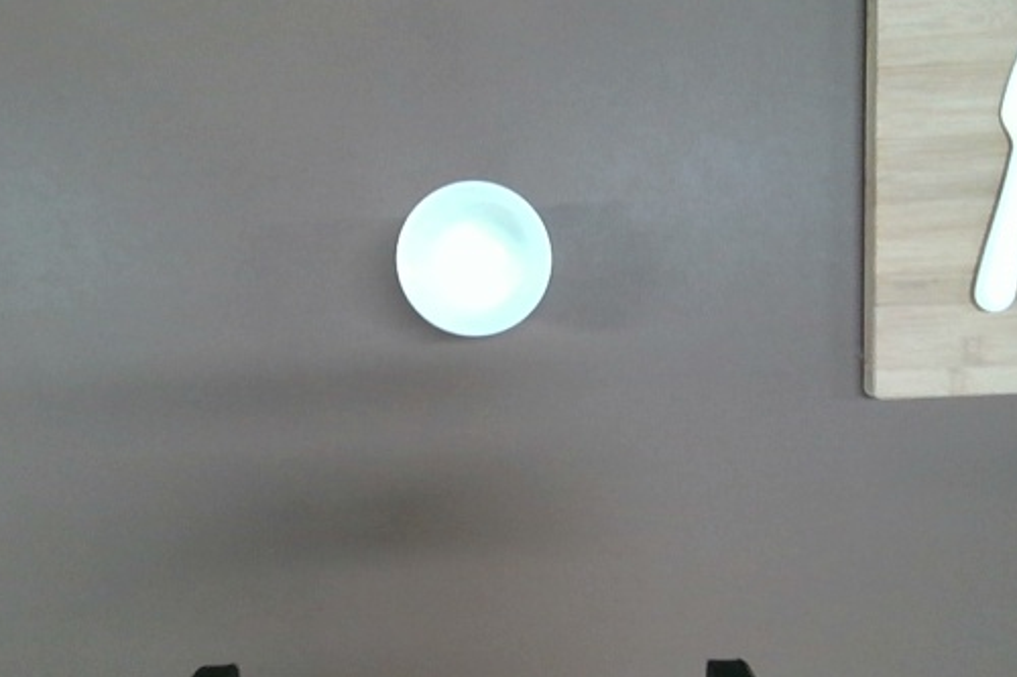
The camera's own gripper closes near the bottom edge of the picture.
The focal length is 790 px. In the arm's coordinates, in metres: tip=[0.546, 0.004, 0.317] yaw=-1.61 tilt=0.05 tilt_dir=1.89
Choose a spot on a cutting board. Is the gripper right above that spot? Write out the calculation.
Cutting board: at (948, 27)
Where the gripper would land: (529, 414)
Gap right in the image: about 0.235 m
Gap up in the image: about 0.217 m
Image right, in the arm's axes = (cos(yaw), sin(yaw)) = (cos(-1.61), sin(-1.61)) = (-0.039, -0.999)
Image up, in the arm's axes = (-sin(yaw), cos(yaw)) = (0.999, -0.039)
Move = gap right * image right + gap up * image up = 0.235 * (-0.039, -0.999) + 0.217 * (0.999, -0.039) = (0.208, -0.243) m
Target = tip + move = (0.546, 0.004) + (0.208, -0.243) = (0.754, -0.239) m
Distance to move = sqrt(0.208^2 + (-0.243)^2) = 0.320 m
Lined up (within 0.02 m)? 0.320 >= 0.02, so no
